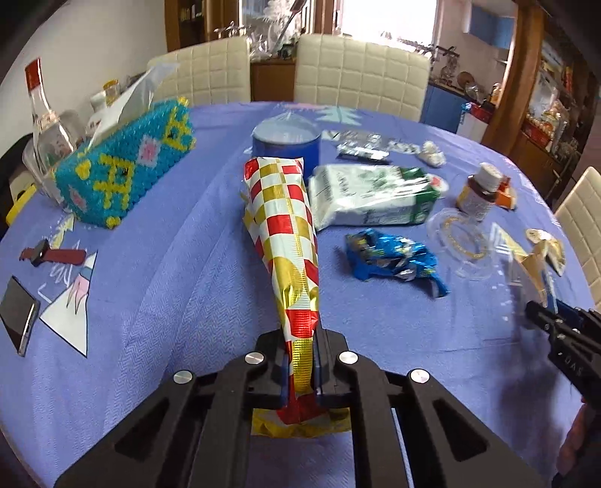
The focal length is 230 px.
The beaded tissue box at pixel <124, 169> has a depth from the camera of 18.9 cm.
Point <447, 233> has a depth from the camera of 20.5 cm.
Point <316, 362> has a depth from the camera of 8.0 cm.
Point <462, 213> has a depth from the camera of 22.3 cm.
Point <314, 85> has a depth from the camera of 54.7 cm.
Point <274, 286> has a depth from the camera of 10.5 cm.
